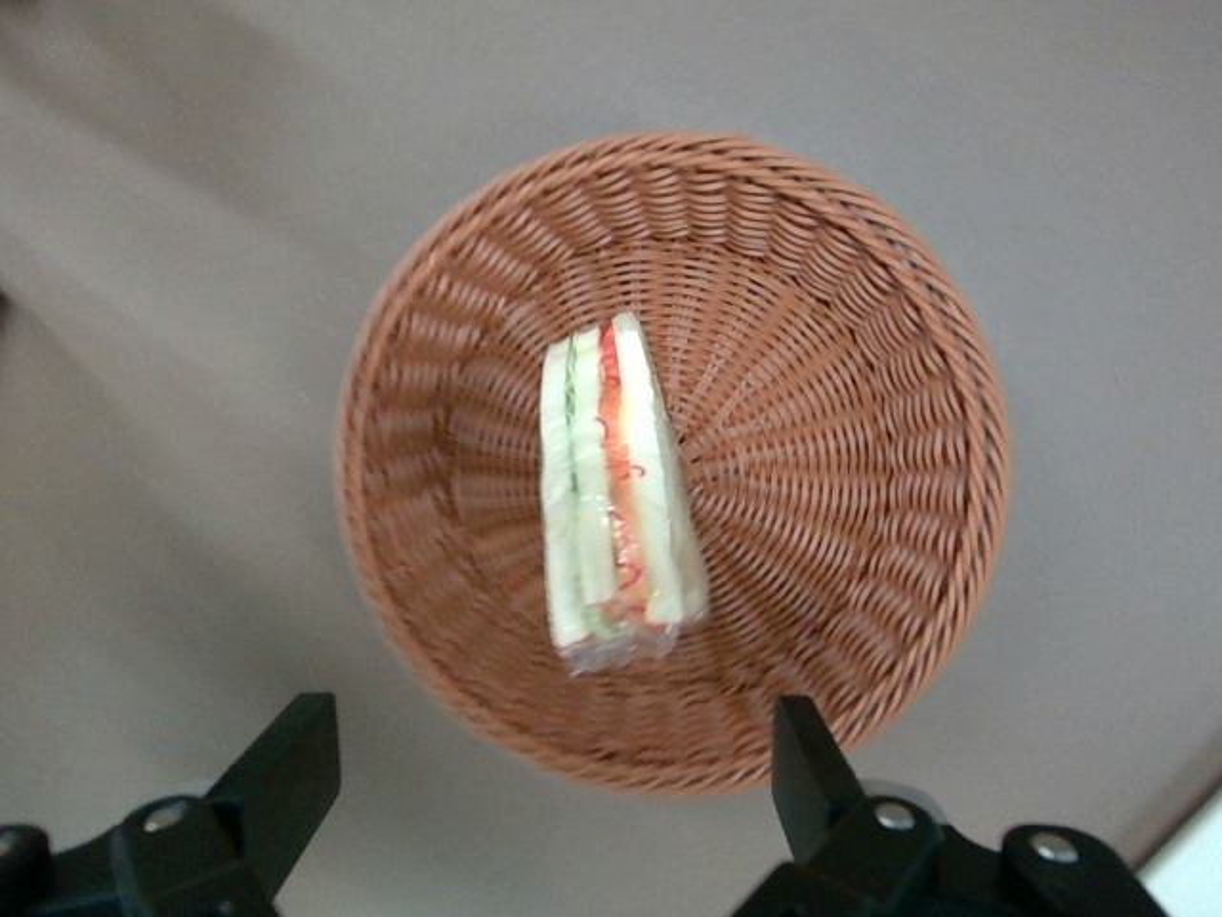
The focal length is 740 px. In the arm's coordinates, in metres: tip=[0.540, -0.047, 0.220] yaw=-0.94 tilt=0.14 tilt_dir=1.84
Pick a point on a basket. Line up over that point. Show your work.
Basket: pixel (900, 346)
Spot straight below the gripper: (617, 582)
Gap right in the image ≈ 0.114 m
Gap up in the image ≈ 0.084 m
Image right, in the arm's axes = (cos(yaw), sin(yaw)) = (cos(-0.94), sin(-0.94)) = (0.590, -0.808)
Image up, in the arm's axes = (-sin(yaw), cos(yaw)) = (0.808, 0.590)
Move = gap right × image right + gap up × image up = 0.114 × (0.590, -0.808) + 0.084 × (0.808, 0.590) = (0.135, -0.043) m
New position = tip + move = (0.540, -0.047) + (0.135, -0.043) = (0.675, -0.090) m
Length of the move = √(0.135² + (-0.043)²) = 0.142 m
Lined up to begin with (within 0.02 m)? 0.142 ≥ 0.02, so no
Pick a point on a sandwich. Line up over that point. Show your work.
Sandwich: pixel (615, 497)
Spot straight below the gripper: (617, 582)
Gap right in the image ≈ -0.003 m
Gap up in the image ≈ 0.026 m
Image right, in the arm's axes = (cos(yaw), sin(yaw)) = (cos(-0.94), sin(-0.94)) = (0.590, -0.808)
Image up, in the arm's axes = (-sin(yaw), cos(yaw)) = (0.808, 0.590)
Move = gap right × image right + gap up × image up = -0.003 × (0.590, -0.808) + 0.026 × (0.808, 0.590) = (0.019, 0.018) m
New position = tip + move = (0.540, -0.047) + (0.019, 0.018) = (0.559, -0.029) m
Length of the move = √(0.019² + 0.018²) = 0.026 m
Lined up to begin with (within 0.02 m)? 0.026 ≥ 0.02, so no
